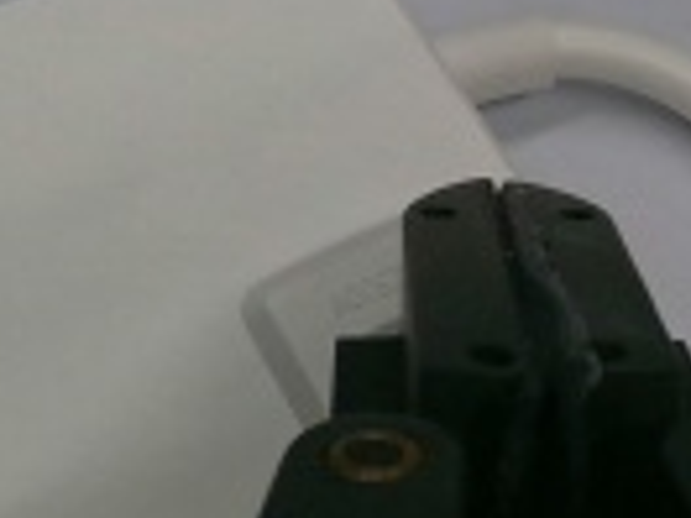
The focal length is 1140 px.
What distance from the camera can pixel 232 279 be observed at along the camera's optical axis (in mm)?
114

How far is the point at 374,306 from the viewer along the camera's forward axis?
10.8 cm

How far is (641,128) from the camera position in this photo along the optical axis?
15.1 centimetres

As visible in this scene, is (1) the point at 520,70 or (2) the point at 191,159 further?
(1) the point at 520,70

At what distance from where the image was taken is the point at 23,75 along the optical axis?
0.402 ft

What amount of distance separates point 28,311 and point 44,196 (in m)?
0.013

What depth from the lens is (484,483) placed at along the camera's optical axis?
8.0 centimetres

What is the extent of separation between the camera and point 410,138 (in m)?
0.121

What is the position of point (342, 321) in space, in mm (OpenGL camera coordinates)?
(0, -6, -109)

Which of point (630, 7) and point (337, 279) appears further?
point (630, 7)

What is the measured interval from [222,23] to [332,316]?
37 mm

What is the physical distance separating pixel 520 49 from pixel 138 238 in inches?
2.27

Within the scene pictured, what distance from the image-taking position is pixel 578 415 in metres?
0.079

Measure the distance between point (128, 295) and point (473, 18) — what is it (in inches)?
2.80

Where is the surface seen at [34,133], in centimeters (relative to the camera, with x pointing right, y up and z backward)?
(-3.2, 1.3, -12.0)

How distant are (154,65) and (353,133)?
23 millimetres

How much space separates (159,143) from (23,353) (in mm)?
26

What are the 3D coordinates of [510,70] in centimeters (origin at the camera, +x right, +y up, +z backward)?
(2.1, 2.4, -14.5)

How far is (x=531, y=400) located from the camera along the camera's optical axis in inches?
3.20

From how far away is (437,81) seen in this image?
0.409ft
